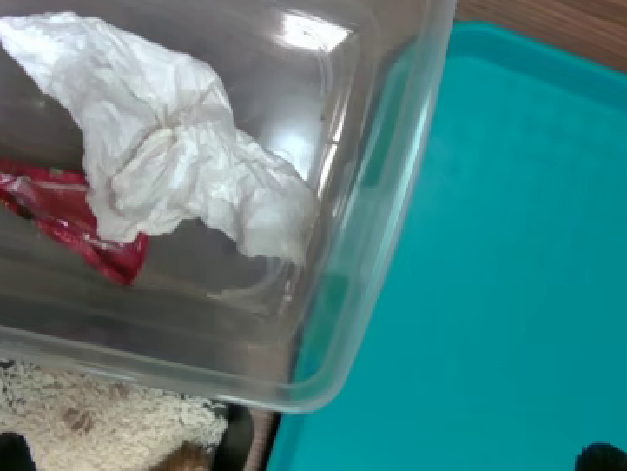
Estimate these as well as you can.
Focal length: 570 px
* **camera-to-pixel (124, 167) distance (cm):** 25.9
* **pixel (124, 167) ↔ pixel (103, 306) distance (cm):** 8.3
* **distance camera to pixel (92, 26) (cm):** 25.5
* **pixel (410, 138) depth (cm):** 21.2
* **far object pixel (94, 235) vs pixel (415, 310):** pixel (415, 310)
* **pixel (103, 306) depth (cm):** 29.7
* **depth to pixel (85, 431) (cm):** 30.0
